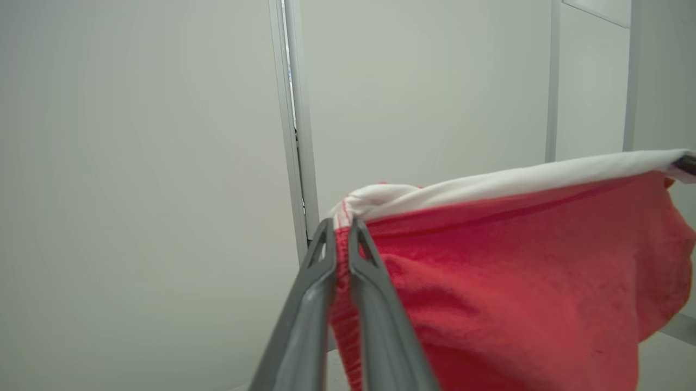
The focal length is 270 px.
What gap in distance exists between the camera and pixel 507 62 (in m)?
0.93

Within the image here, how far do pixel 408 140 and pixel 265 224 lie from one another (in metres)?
0.49

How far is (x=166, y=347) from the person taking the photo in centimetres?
63.2

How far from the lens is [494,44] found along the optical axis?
88.9cm

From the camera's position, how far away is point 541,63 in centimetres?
100.3

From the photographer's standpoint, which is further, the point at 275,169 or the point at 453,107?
the point at 453,107

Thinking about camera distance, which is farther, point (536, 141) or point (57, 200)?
point (536, 141)

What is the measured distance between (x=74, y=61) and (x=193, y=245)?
43.1 centimetres

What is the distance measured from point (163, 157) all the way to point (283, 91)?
1.017ft

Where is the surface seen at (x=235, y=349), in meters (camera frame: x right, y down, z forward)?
(-0.303, 0.382, 0.706)

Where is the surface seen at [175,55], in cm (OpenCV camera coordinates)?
(-36.5, -32.3, 54.9)

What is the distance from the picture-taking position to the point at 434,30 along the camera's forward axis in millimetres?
789

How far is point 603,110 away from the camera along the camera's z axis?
111.9 centimetres

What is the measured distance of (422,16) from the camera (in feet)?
2.51

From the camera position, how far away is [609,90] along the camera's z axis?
1.10 metres

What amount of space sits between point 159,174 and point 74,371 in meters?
0.48

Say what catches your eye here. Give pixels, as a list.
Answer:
- garment (516, 282)

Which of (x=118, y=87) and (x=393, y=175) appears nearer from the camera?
(x=118, y=87)
